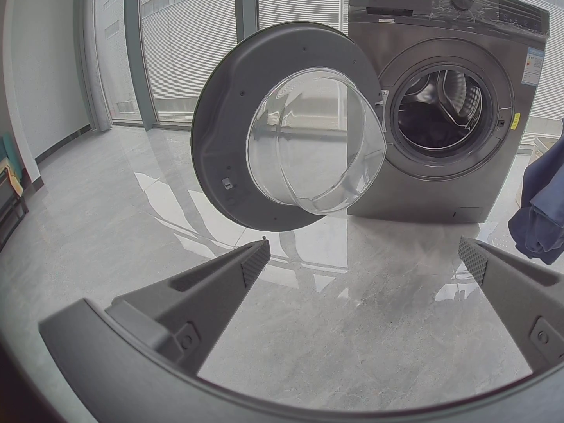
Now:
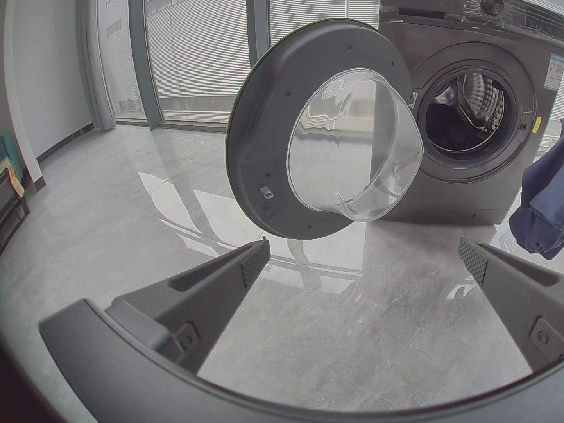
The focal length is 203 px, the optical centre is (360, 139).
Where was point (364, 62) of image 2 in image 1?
[321, 62]
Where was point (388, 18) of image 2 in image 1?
[357, 18]
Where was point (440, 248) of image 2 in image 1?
[419, 246]
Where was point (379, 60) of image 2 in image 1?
[338, 60]
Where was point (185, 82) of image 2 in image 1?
[183, 83]
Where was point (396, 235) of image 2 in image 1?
[376, 233]
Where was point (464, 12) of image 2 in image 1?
[433, 9]
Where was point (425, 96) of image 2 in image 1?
[397, 93]
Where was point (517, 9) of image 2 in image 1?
[489, 4]
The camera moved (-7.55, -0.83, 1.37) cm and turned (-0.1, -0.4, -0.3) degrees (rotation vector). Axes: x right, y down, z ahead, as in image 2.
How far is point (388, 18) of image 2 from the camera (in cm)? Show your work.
In image 1: (357, 18)
Lens distortion: too large to triangulate
Depth ~ 47.2 cm
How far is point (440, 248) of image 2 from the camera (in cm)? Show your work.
In image 1: (419, 246)
Lens distortion: too large to triangulate
Depth ~ 67.2 cm
